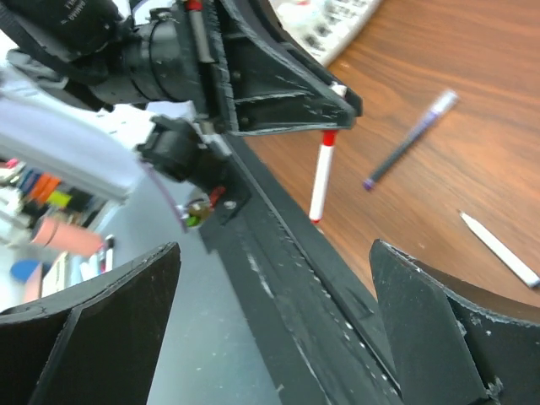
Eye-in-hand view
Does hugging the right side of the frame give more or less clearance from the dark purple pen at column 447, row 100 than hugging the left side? Less.
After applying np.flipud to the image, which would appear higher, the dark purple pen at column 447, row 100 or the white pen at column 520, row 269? The white pen.
